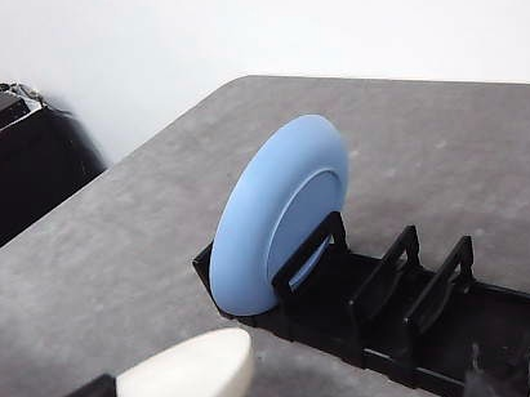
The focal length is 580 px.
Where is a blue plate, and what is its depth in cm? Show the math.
Position in the image: (288, 188)
Endpoints: (216, 302), (334, 128)
Size in pixels = √((334 - 216)² + (302 - 128)²) = 210 px
Physical size ≈ 18.3 cm
Depth = focal length · physical size / size in pixels = 580 · 18.3 / 210 = 50.5 cm
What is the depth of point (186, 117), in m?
1.065
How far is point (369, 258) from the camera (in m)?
0.589
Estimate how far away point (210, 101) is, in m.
1.089
